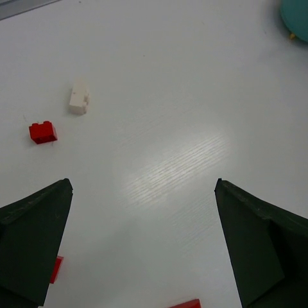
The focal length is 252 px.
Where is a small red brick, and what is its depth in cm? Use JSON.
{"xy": [42, 132], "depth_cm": 35.6}
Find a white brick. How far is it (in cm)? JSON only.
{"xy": [79, 97], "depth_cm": 37.8}
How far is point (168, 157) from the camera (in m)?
0.412
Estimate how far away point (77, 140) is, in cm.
39.3
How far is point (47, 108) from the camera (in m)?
0.396
